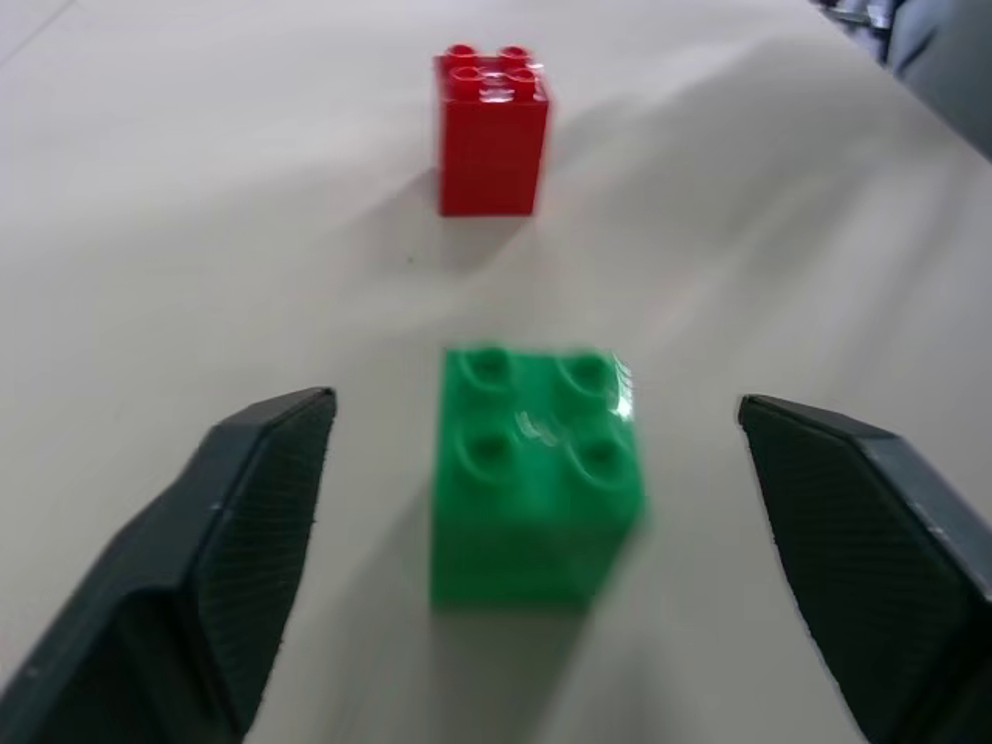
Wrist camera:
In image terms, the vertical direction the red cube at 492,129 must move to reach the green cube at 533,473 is down.
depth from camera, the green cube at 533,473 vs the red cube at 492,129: closer
